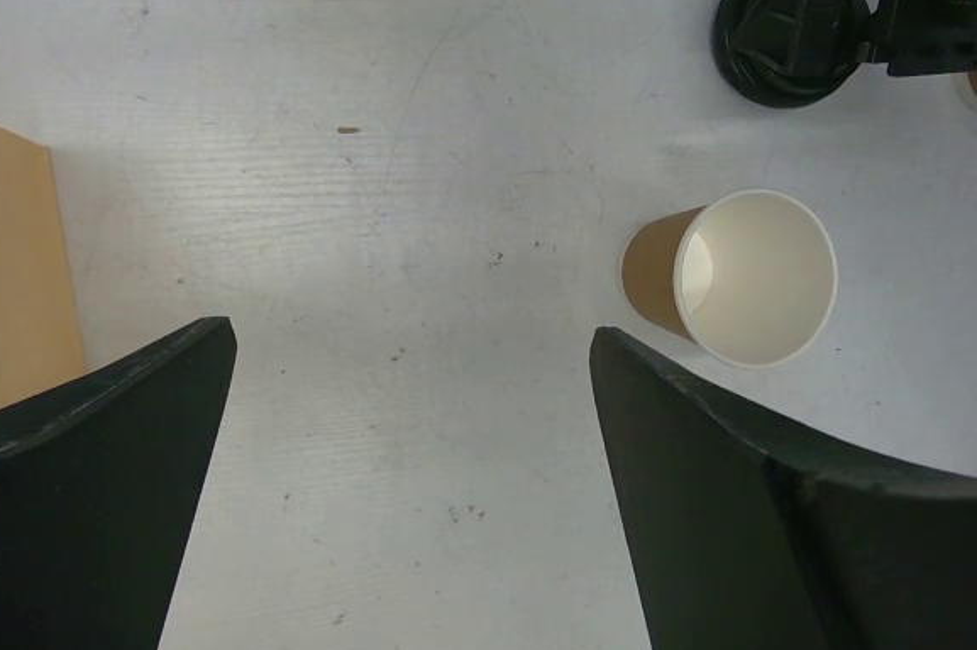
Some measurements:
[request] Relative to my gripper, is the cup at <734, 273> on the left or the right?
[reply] It's right for the cup at <734, 273>.
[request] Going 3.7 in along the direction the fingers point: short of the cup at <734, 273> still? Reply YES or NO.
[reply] YES.
